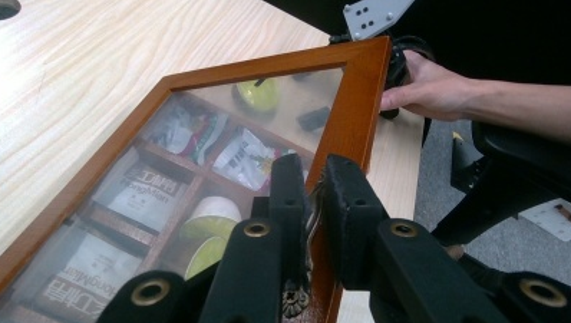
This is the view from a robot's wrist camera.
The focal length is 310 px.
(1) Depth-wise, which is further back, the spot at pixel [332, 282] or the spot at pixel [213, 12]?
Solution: spot at pixel [213, 12]
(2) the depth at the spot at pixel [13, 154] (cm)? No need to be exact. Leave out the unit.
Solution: 25
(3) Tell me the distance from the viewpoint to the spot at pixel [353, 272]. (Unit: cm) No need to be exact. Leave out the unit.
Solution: 8
